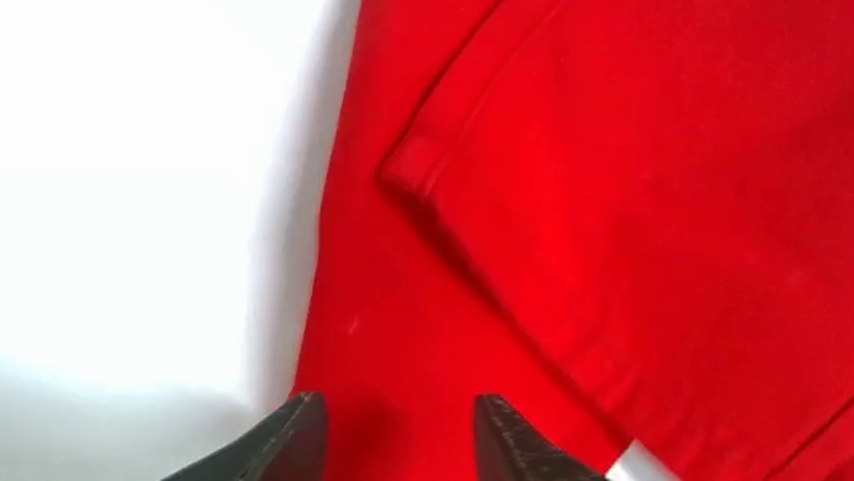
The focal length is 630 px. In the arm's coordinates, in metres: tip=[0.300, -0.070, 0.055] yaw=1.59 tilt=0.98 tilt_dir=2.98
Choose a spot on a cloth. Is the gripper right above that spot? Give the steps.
Cloth: pixel (628, 207)
Going straight down, the gripper lands at: (371, 399)
Gap right in the image ≈ 0.083 m
Gap up in the image ≈ 0.061 m
Image right, in the arm's axes = (cos(yaw), sin(yaw)) = (cos(1.59), sin(1.59)) = (-0.019, 1.000)
Image up, in the arm's axes = (-sin(yaw), cos(yaw)) = (-1.000, -0.019)
Move = gap right × image right + gap up × image up = 0.083 × (-0.019, 1.000) + 0.061 × (-1.000, -0.019) = (-0.063, 0.082) m
Target = tip + move = (0.300, -0.070) + (-0.063, 0.082) = (0.237, 0.012) m
Distance to move = √((-0.063)² + 0.082²) = 0.103 m
Lined up (within 0.02 m)? 0.103 ≥ 0.02, so no
